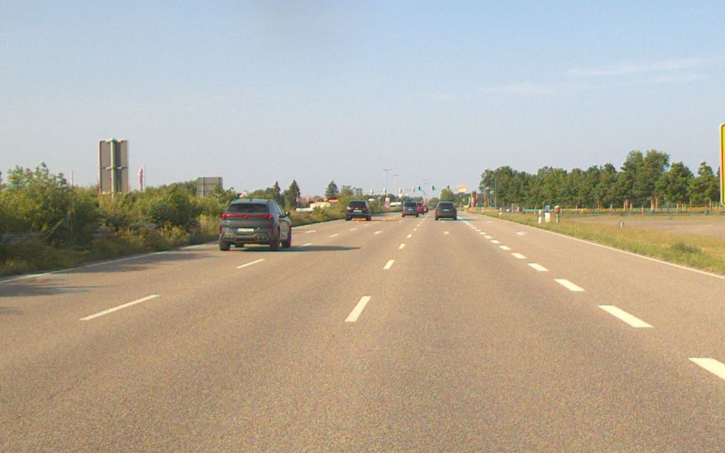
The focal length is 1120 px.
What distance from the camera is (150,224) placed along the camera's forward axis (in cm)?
4006

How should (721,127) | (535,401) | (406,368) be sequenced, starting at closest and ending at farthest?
(535,401)
(406,368)
(721,127)

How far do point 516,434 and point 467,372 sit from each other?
2821 mm

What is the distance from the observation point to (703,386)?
935 centimetres

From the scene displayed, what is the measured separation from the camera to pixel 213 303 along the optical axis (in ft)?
58.8

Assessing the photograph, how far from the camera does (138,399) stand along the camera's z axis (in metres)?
9.13

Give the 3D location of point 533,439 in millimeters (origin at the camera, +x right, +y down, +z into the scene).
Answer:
(1136, 1353, 7410)

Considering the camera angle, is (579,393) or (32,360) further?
(32,360)

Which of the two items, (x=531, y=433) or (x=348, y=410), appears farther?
(x=348, y=410)

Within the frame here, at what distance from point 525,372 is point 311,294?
9.20m

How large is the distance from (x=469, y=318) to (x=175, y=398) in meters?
6.58

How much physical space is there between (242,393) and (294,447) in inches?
82.7

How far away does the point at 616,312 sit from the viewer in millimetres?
15908

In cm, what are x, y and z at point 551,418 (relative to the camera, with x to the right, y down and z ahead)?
(137, 133, 806)

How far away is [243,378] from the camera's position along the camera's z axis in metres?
10.2

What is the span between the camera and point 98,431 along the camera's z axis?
790 cm

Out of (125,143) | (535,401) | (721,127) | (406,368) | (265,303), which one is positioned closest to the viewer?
(535,401)

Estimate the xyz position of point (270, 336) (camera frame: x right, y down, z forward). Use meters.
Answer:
(-1.06, 1.24, 13.34)

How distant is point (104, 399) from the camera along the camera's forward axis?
9.15 m

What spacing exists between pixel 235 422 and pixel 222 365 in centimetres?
288

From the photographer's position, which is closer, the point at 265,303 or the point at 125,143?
the point at 265,303

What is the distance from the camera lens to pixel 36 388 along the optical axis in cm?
979

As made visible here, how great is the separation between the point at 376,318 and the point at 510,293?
4.72 metres
